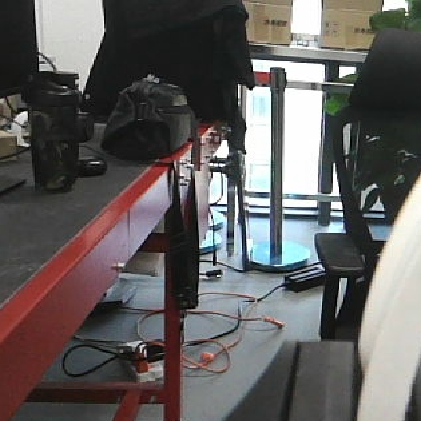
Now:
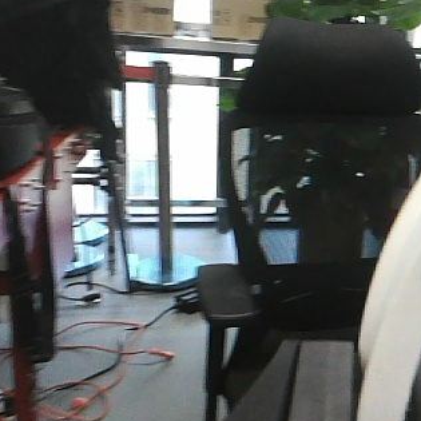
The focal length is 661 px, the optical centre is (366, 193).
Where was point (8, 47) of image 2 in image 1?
[166, 54]
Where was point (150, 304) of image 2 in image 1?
[262, 281]
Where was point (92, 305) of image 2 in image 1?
[214, 279]
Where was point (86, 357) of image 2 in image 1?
[211, 321]
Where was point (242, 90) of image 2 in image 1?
[352, 91]
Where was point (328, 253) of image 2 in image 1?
hidden
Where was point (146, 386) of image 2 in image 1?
[259, 348]
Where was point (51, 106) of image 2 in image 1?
[195, 103]
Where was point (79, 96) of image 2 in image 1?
[217, 95]
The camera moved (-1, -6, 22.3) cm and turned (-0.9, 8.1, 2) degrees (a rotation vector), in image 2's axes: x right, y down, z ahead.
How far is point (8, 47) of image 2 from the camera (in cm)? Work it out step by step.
Match in image 1: (166, 54)
Lens distortion: too large to triangulate
Estimated depth ≈ 151.5 cm
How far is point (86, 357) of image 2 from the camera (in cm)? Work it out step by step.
Match in image 1: (211, 321)
Lens distortion: small
With the camera's turn undone = (211, 321) rotated by (0.9, -8.1, -2) degrees = (114, 323)
Disparity in y = 323 − 357 = -34 px
Pixels from centre = 323 − 193 = 130 px
Depth = (focal length × move down − pixels from centre × move ahead) ÷ disparity = (661 × (-6) − 130 × 22.3) ÷ (-34) = (-3966 − 2899) ÷ (-34) = -6865 ÷ (-34) = 201.9 cm
